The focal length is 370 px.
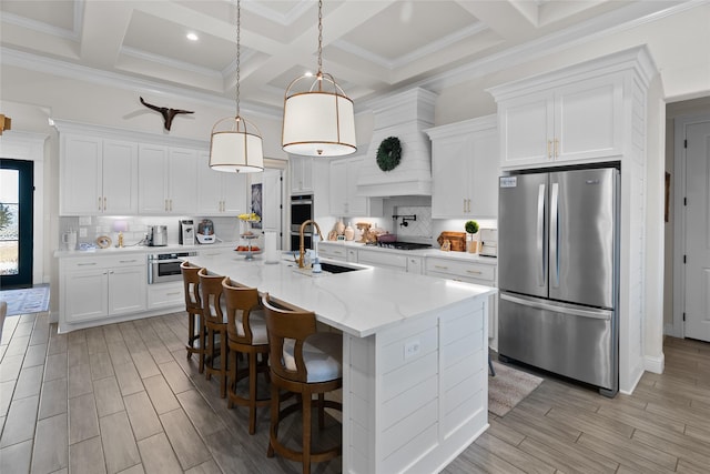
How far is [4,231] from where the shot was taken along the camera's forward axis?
665cm

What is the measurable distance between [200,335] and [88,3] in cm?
298

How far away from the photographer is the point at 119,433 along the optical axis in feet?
7.70

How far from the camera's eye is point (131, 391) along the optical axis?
9.46ft

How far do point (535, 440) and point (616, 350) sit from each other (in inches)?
43.5

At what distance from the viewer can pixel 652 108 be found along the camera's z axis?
3.20 metres

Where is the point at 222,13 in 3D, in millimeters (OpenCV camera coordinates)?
(-1213, -2041, 3391)

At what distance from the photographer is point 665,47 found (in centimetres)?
313

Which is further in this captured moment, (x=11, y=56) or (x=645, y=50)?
(x=11, y=56)

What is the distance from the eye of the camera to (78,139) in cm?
451

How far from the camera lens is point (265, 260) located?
3.58m

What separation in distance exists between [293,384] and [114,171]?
436 centimetres

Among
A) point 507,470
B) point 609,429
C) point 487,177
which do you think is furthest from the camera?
point 487,177

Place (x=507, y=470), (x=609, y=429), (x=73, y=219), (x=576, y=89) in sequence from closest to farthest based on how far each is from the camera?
(x=507, y=470)
(x=609, y=429)
(x=576, y=89)
(x=73, y=219)

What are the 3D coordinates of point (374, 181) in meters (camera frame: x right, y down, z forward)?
(0.27, -0.77, 5.15)

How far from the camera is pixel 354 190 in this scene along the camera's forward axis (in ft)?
18.9

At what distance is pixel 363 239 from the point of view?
5.74m

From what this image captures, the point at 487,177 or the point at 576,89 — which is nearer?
the point at 576,89

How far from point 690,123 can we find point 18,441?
648cm

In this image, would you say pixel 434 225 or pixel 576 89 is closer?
pixel 576 89

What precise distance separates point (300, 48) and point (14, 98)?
128 inches

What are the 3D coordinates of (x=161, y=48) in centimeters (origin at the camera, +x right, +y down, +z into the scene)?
(-231, -225, 441)

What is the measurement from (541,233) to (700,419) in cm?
160
